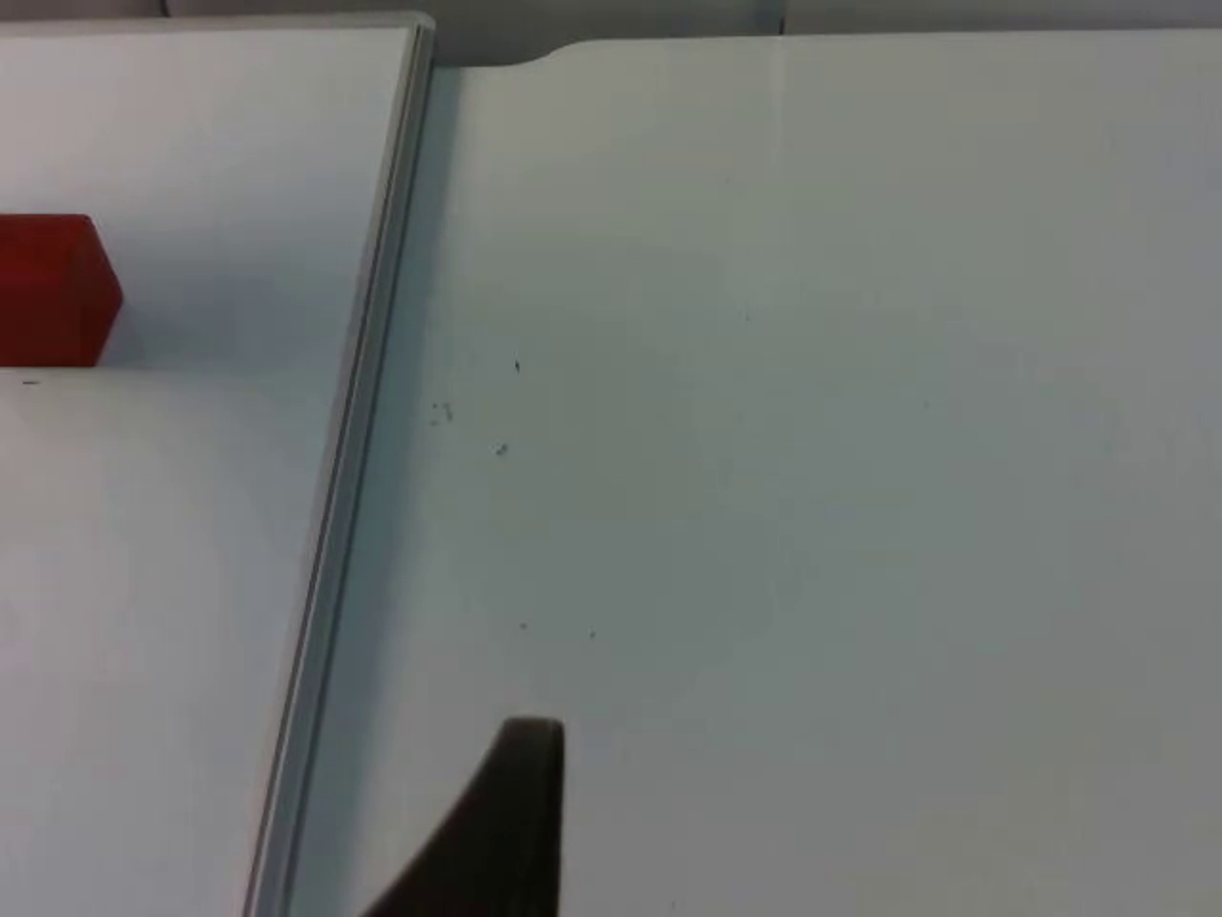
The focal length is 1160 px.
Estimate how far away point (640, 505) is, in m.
0.492
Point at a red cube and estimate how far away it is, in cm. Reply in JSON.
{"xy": [62, 297], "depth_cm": 50.7}
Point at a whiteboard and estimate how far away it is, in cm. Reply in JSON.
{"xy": [842, 530], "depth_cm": 48.0}
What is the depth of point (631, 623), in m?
0.454
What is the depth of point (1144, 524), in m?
0.477
